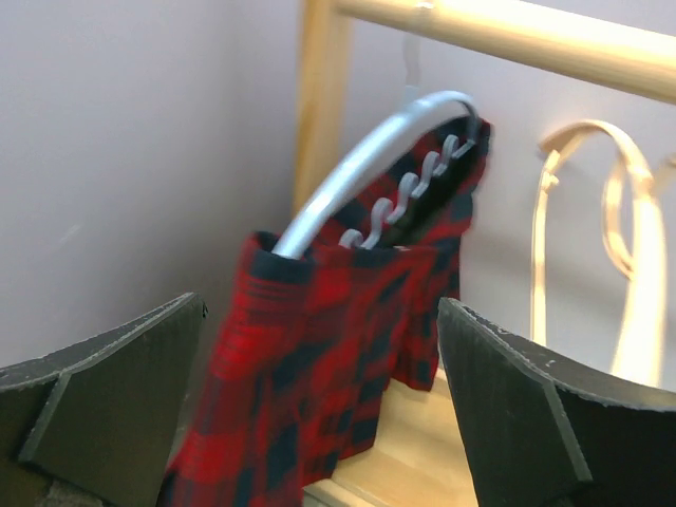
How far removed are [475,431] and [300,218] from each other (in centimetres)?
15.4

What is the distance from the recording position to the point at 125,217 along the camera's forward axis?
272mm

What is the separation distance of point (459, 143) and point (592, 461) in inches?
17.37

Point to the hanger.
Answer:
[359, 169]

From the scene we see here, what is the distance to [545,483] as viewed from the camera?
73 millimetres

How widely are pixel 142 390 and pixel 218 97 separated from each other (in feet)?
0.89

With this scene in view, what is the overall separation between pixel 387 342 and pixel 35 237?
1.151 ft

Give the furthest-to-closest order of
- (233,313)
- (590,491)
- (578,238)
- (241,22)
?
(578,238), (241,22), (233,313), (590,491)

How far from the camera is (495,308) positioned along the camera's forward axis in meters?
0.69

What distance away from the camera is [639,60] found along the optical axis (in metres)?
0.20

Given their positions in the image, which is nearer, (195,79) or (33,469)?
(33,469)

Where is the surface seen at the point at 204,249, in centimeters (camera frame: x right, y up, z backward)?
(-12.1, 0.6, -37.7)

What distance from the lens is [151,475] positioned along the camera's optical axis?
0.358 feet

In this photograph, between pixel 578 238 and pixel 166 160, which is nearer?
pixel 166 160

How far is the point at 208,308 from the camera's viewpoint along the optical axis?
42.1 cm

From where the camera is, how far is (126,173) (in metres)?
0.26

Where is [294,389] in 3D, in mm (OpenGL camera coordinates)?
(-32, -100, -312)

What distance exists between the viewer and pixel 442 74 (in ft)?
1.50

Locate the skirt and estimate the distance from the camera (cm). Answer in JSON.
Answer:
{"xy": [327, 349], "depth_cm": 32.5}
